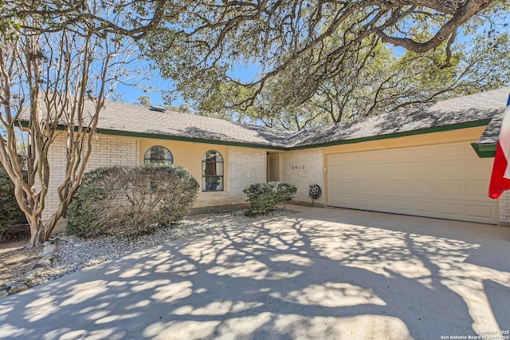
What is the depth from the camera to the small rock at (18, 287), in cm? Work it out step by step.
Opposite edges: (7, 291), (27, 285)
Physical size parallel to the image plane ≈ 29.5 cm
Apparent size = √((27 - 7)² + (291 - 285)²) = 21 px
Focal length ≈ 250 px
Depth = focal length · physical size / apparent size = 250 · 29.5 / 21 = 351.2 cm
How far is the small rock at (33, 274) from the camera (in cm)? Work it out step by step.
Opposite edges: (20, 279), (46, 268)
Physical size parallel to the image plane ≈ 42.2 cm
Apparent size = √((46 - 20)² + (279 - 268)²) = 28 px
Depth = focal length · physical size / apparent size = 250 · 42.2 / 28 = 376.8 cm
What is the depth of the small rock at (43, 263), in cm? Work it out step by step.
Opposite edges: (34, 264), (51, 263)
Physical size parallel to the image plane ≈ 27.7 cm
Apparent size = √((51 - 34)² + (264 - 263)²) = 17 px
Depth = focal length · physical size / apparent size = 250 · 27.7 / 17 = 407.4 cm
